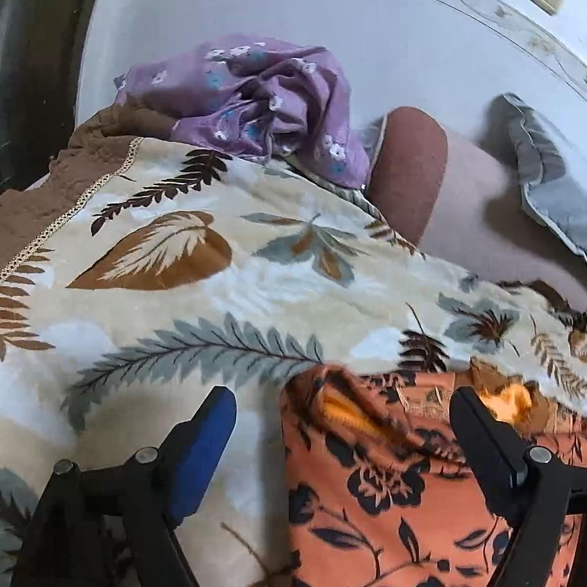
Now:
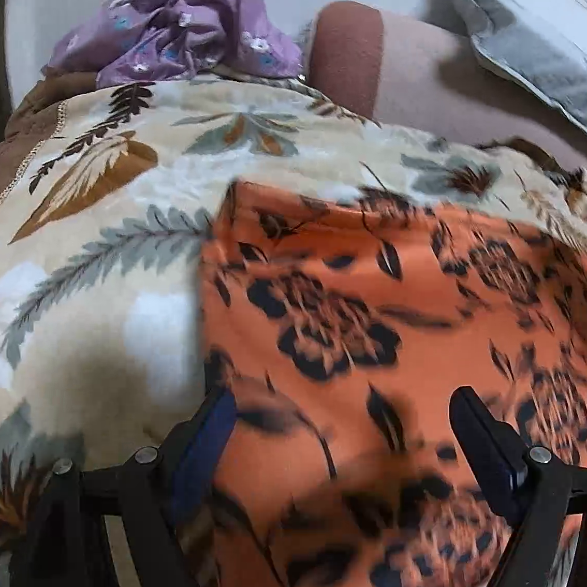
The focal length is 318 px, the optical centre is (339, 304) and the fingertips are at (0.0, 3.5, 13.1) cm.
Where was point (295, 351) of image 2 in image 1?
[359, 493]
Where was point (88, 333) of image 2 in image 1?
[162, 423]
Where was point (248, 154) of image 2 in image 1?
[311, 272]
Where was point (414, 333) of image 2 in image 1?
[433, 480]
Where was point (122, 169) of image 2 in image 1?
[200, 261]
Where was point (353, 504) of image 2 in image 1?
out of view
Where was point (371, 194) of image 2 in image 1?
[413, 339]
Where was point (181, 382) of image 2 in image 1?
[255, 494]
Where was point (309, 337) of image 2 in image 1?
[368, 482]
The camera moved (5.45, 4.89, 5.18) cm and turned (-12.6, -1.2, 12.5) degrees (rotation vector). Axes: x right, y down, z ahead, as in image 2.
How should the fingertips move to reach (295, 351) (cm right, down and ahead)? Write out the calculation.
In image 1: (359, 493)
Lens distortion: too large to triangulate
Depth by eye ≈ 14.0 cm
Right of the camera = (x - centre x) × depth / focal length = (295 - 339) × 14.0 / 318 = -1.9 cm
Down from the camera = (y - centre y) × depth / focal length = (351 - 304) × 14.0 / 318 = 2.1 cm
Offset = (right, down, depth) - fingertips = (-1.9, 2.1, 14.0) - (0.0, 3.5, 13.1) = (-1.9, -1.4, 0.9) cm
Would the fingertips close on that exact spot? maybe
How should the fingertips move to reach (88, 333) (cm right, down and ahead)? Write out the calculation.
In image 1: (162, 423)
Lens distortion: too large to triangulate
Depth by eye ≈ 14.5 cm
Right of the camera ≈ -14.9 cm
Down from the camera ≈ 1.7 cm
Offset = (right, down, depth) - fingertips = (-14.9, 1.7, 14.5) - (0.0, 3.5, 13.1) = (-14.9, -1.8, 1.4) cm
Would the fingertips close on that exact spot? no
